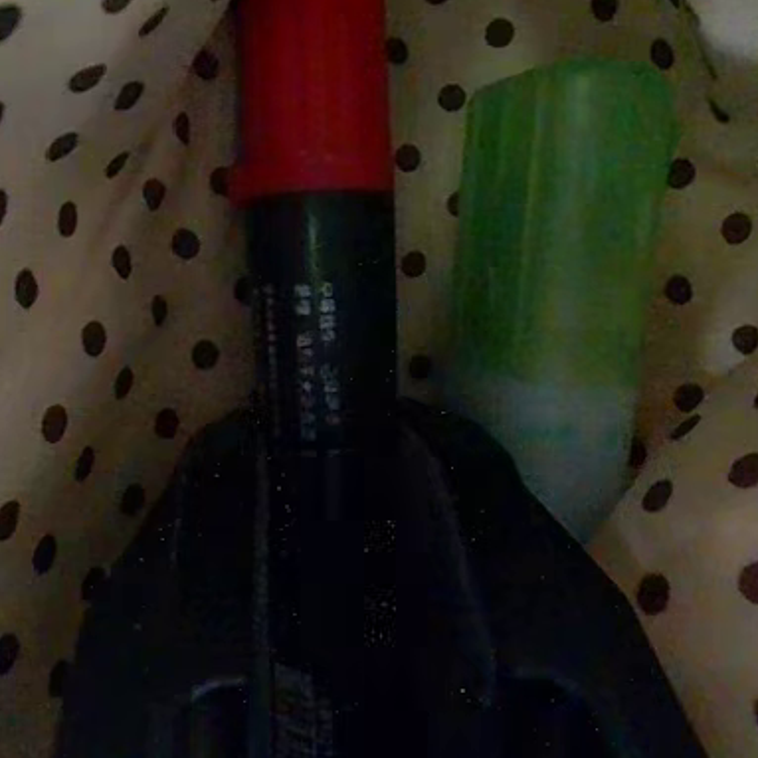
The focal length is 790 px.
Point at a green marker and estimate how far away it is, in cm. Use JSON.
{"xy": [557, 264], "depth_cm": 9.1}
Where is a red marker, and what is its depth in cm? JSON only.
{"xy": [313, 187], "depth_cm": 9.2}
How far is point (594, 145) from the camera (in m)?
0.09
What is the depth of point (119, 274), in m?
0.10
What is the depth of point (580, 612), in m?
0.07
